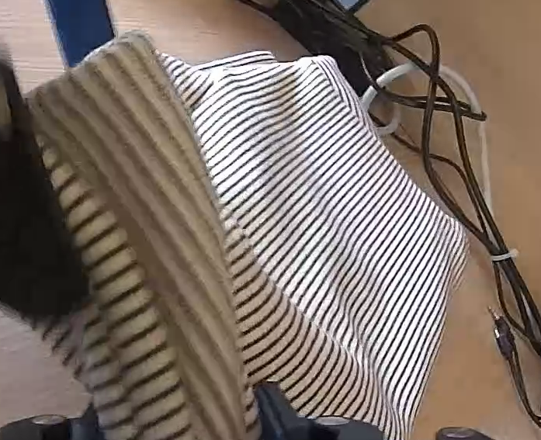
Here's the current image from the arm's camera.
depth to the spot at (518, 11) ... 17.5 inches
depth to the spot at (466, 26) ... 18.6 inches
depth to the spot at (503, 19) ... 17.8 inches
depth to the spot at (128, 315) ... 4.6 inches
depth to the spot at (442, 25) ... 19.0 inches
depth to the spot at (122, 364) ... 4.6 inches
